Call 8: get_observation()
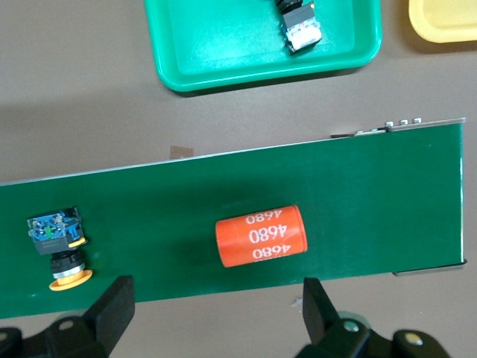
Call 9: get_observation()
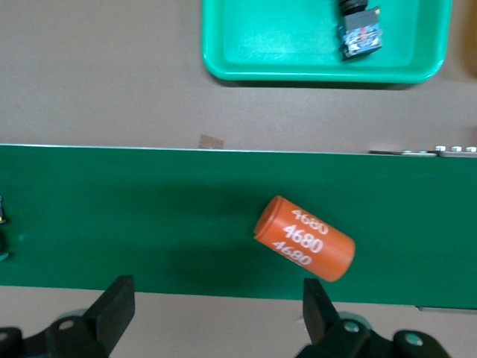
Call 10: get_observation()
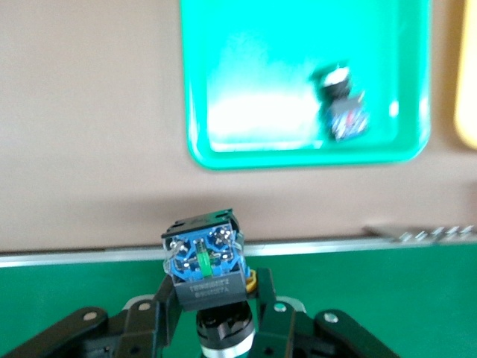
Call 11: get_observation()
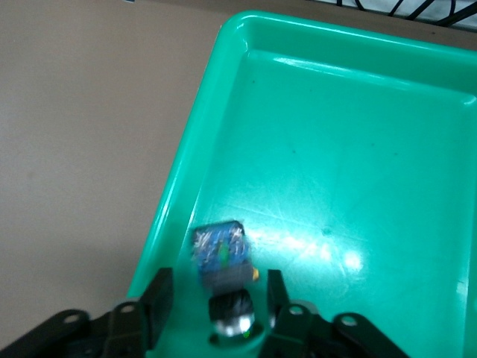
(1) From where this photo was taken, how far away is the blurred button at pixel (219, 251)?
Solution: Somewhere near 0.184 meters.
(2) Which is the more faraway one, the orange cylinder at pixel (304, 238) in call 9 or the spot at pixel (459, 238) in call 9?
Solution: The farther one is the spot at pixel (459, 238) in call 9.
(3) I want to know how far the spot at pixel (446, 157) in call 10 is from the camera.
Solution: 0.330 meters or so.
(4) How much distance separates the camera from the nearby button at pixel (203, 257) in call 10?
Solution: Estimated at 0.132 meters.
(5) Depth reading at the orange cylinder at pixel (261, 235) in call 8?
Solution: Approximately 0.245 meters.
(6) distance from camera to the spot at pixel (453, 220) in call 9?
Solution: 0.273 meters from the camera.
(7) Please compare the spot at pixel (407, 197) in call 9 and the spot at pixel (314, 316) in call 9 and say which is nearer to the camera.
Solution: The spot at pixel (314, 316) in call 9, by the look of it.
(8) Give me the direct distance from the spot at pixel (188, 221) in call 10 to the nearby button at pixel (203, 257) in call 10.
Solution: ~0.027 meters
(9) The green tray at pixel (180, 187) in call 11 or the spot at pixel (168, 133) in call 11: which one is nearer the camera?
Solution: the green tray at pixel (180, 187) in call 11
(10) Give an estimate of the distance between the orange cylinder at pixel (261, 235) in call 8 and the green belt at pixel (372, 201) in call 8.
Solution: Looks like 0.131 meters.
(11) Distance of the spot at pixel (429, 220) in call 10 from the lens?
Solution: That's 0.335 meters.
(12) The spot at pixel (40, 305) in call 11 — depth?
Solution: Somewhere near 0.218 meters.
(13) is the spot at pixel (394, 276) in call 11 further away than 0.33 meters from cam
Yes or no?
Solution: no
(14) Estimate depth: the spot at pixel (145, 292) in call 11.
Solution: It's 0.130 meters away.
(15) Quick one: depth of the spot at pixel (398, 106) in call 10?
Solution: Estimated at 0.320 meters.
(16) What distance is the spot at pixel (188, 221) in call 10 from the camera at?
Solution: About 0.153 meters.
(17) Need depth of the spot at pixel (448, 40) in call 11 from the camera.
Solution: That's 0.264 meters.
